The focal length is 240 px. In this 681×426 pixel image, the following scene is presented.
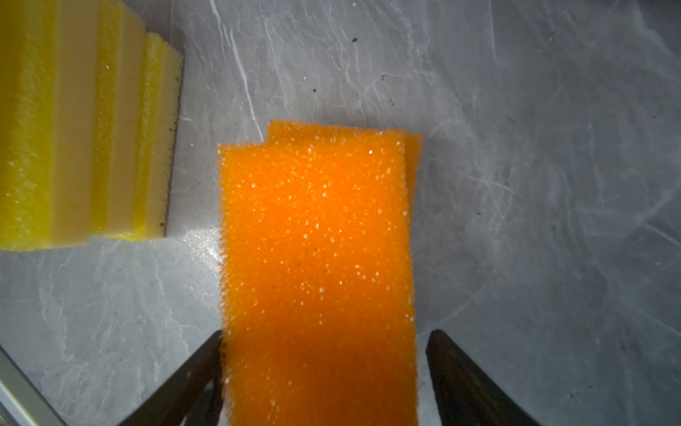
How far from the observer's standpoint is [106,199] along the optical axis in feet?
0.402

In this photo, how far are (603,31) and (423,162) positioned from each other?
119 millimetres

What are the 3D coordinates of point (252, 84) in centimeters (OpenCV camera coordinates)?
(-5.3, -7.6, 15.6)

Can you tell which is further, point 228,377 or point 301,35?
point 301,35

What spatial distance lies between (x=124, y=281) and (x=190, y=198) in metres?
0.070

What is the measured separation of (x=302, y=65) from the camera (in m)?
0.153

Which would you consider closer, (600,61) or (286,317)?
(286,317)

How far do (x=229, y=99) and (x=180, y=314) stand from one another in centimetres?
13.6

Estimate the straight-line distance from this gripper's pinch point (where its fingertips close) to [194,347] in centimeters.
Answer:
11.5

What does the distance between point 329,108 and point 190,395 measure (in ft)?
0.464

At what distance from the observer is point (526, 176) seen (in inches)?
5.38

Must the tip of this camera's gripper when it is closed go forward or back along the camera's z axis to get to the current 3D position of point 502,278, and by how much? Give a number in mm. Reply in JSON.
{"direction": "forward", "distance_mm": 42}

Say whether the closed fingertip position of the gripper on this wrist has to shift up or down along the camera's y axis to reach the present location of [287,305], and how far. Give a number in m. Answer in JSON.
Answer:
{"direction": "up", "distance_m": 0.019}

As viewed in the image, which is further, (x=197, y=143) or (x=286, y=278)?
(x=197, y=143)

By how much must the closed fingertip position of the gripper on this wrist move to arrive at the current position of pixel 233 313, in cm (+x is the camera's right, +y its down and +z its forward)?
(-3.6, -1.6, -1.0)

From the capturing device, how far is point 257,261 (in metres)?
0.085

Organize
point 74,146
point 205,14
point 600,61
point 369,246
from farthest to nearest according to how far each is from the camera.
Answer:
point 205,14 → point 600,61 → point 74,146 → point 369,246

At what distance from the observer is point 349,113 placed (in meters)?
0.149

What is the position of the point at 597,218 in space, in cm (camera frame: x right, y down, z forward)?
(14.7, 0.5, 13.2)

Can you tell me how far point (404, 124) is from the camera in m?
0.145

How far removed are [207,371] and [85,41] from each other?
0.148 meters

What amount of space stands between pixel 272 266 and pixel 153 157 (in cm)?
11.8

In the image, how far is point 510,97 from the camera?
0.139 metres

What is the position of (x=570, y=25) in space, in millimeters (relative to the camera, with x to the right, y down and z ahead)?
(135, -98, 136)

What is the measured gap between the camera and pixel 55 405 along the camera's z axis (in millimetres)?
164

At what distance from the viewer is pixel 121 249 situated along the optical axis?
16.3 centimetres

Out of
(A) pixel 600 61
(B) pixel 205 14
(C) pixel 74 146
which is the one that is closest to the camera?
(C) pixel 74 146
